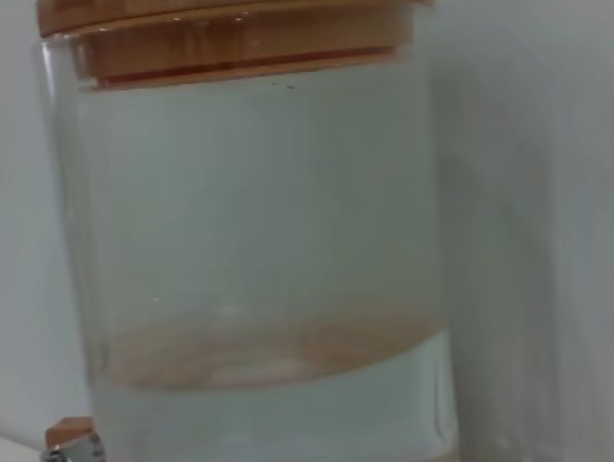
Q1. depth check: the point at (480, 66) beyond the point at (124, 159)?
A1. yes

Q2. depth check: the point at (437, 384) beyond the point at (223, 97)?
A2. yes

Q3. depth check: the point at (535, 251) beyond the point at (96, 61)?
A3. yes

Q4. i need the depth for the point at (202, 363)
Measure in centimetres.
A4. 32.6

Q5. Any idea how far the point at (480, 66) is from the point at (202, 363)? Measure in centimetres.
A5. 20.0

